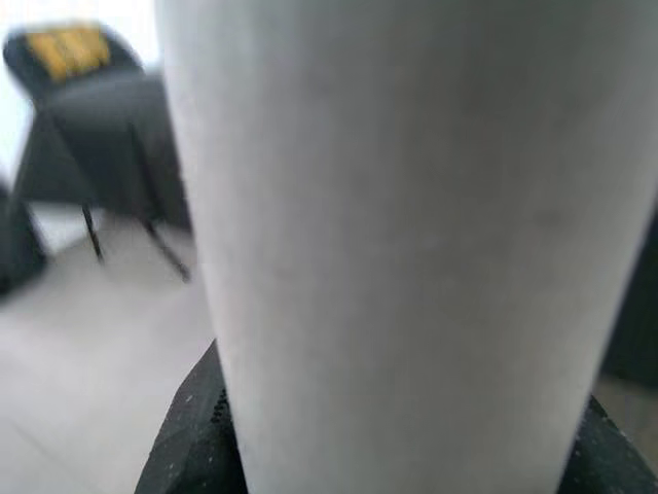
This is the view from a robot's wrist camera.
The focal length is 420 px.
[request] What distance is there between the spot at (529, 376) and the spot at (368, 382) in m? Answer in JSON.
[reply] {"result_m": 0.019}
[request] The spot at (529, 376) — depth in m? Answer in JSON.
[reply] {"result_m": 0.048}
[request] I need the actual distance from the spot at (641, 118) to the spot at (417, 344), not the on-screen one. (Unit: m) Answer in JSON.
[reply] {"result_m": 0.032}
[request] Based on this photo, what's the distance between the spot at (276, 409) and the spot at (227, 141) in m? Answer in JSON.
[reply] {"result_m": 0.033}
